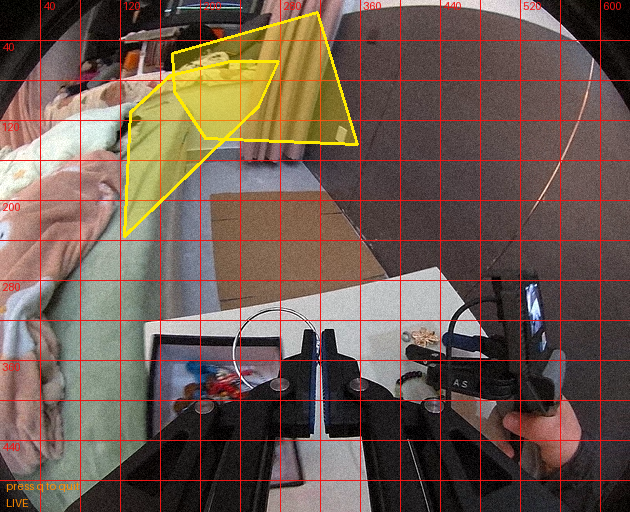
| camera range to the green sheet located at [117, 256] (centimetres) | 26.0 |
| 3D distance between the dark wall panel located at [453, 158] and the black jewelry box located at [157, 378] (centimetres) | 88.9 |
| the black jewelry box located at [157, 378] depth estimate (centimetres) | 14.4 |
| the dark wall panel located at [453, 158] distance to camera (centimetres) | 64.2 |
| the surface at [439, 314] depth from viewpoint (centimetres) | 32.3 |
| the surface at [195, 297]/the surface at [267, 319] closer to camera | surface at [267, 319] |
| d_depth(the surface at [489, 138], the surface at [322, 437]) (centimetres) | 31.7 |
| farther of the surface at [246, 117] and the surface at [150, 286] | surface at [246, 117] |
